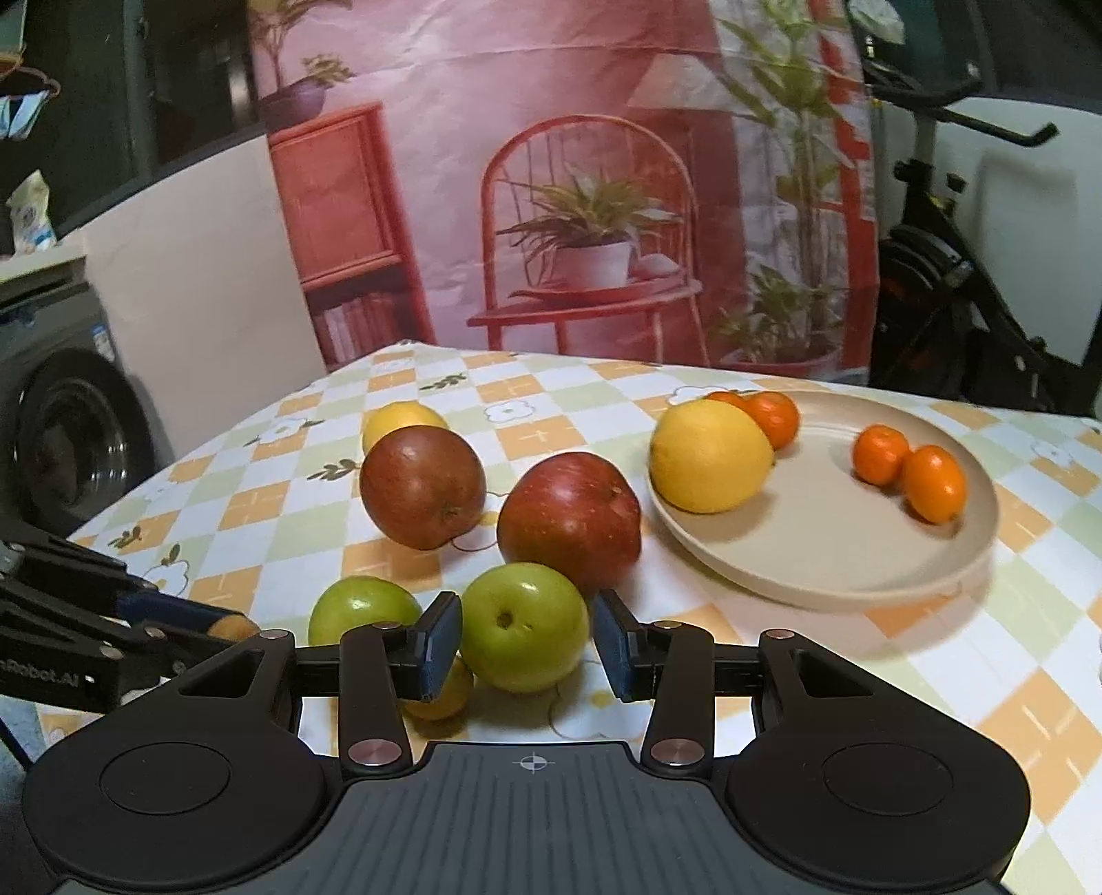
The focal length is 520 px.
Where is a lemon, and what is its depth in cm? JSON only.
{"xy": [709, 455], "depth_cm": 22.6}
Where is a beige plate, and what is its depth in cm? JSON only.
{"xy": [820, 539], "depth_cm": 21.9}
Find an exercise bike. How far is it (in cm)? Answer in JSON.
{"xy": [947, 337], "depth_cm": 86.6}
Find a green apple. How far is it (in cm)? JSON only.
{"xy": [525, 619], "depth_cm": 16.3}
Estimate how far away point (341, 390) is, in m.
0.554
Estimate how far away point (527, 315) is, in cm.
91.9
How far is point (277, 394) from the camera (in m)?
1.191
